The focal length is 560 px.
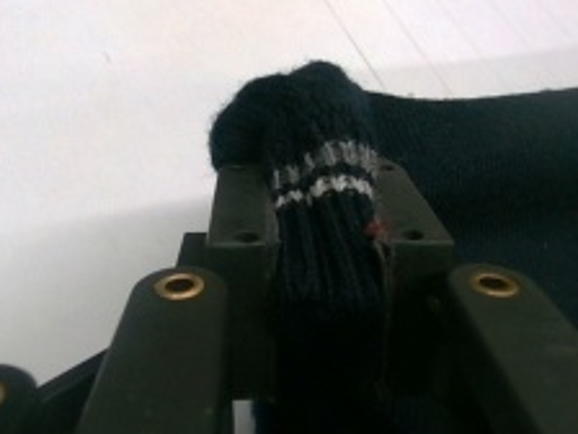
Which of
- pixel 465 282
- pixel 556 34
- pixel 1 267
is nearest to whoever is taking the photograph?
pixel 465 282

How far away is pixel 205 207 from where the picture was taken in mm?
196

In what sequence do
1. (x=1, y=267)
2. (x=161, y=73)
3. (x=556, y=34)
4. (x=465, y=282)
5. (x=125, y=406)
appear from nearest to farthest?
(x=125, y=406) < (x=465, y=282) < (x=1, y=267) < (x=161, y=73) < (x=556, y=34)

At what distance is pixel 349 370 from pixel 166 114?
14.9 cm

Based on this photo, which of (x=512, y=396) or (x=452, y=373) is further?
(x=452, y=373)

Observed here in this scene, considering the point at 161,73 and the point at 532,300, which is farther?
the point at 161,73

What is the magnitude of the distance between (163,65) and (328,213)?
15.8 cm

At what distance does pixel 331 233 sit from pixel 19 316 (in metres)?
0.11

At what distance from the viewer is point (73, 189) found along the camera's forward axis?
190 millimetres

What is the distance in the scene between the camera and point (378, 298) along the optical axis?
88mm

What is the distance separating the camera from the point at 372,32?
0.27 metres

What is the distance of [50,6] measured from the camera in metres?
0.24

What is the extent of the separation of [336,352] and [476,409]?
0.084 feet

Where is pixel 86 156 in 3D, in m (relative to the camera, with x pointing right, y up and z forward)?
(-0.072, 0.022, 0.199)

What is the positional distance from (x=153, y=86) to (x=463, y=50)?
149 millimetres

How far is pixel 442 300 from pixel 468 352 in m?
0.01

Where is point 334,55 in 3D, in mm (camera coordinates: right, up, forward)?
(20, 72, 255)

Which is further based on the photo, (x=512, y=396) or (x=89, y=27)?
(x=89, y=27)

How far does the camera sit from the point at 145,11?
24.9 centimetres

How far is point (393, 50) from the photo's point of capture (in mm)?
264

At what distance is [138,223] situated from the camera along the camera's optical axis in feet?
0.61

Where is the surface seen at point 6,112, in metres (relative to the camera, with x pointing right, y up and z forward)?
(-0.103, 0.038, 0.203)

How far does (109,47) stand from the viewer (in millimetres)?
232
